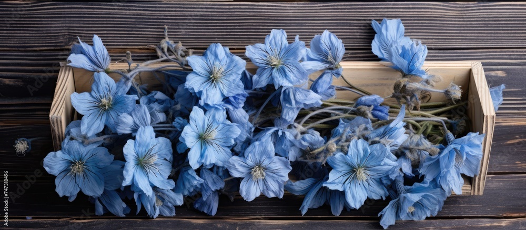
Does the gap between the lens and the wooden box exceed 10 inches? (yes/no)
yes

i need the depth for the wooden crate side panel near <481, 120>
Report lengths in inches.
approximately 20.7 inches

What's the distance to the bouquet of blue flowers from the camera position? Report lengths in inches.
approximately 20.0 inches

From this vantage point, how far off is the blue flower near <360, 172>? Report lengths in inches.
approximately 19.9 inches

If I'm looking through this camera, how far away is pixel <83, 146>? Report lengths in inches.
approximately 19.7 inches

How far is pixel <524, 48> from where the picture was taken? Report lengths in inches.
approximately 23.1 inches

